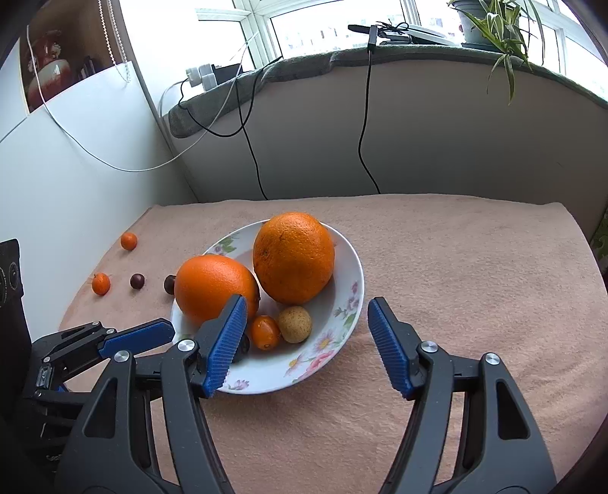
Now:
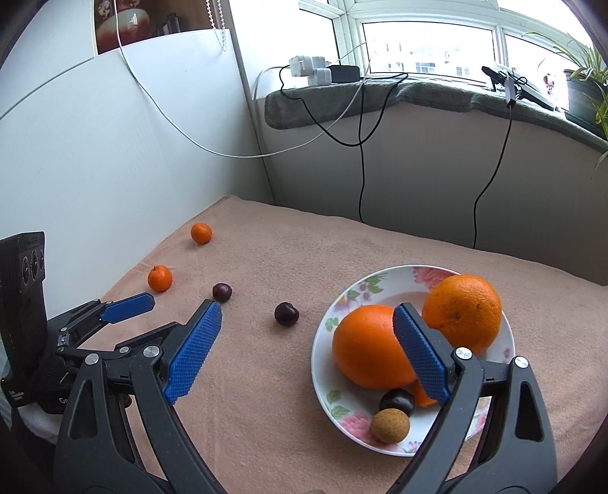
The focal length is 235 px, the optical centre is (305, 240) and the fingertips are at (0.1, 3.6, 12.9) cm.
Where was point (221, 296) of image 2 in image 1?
[137, 284]
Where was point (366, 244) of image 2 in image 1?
[242, 216]
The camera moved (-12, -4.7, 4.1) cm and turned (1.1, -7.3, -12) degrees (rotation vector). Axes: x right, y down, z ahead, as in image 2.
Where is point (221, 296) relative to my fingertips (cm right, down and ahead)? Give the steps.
In image 1: (137, 284)
Lens distortion: too large to triangulate
Estimated depth ~ 26.5 cm
Right of the camera ~ -10.1 cm
Down from the camera ~ 6.7 cm
From the fingertips = (right, down, depth) - fingertips = (-10.1, 6.7, 26.5) - (0.1, 3.6, 12.9) = (-10.2, 3.1, 13.6) cm
Would the fingertips close on that exact spot? no
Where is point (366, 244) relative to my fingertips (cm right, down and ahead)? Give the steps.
In image 1: (242, 216)
Lens distortion: small
Without the rotation = (242, 216) rotated by (-1.1, 7.3, 12) degrees = (279, 212)
Shift in x = 279 - 366 = -87 px
Pixels from centre = 279 - 305 = -26 px
Depth = (focal length * move right - pixels from centre * move ahead) / shift = (235 * (-12) - (-26) * 4.1) / (-87) = (-2820 - (-106.6)) / (-87) = -2713.4 / (-87) = 31.2 cm
Right of the camera ~ 8.3 cm
Down from the camera ~ 0.6 cm
From the fingertips = (right, down, depth) - fingertips = (8.3, 0.6, 31.2) - (0.1, 3.6, 12.9) = (8.2, -3.0, 18.3) cm
Would the fingertips close on that exact spot? no
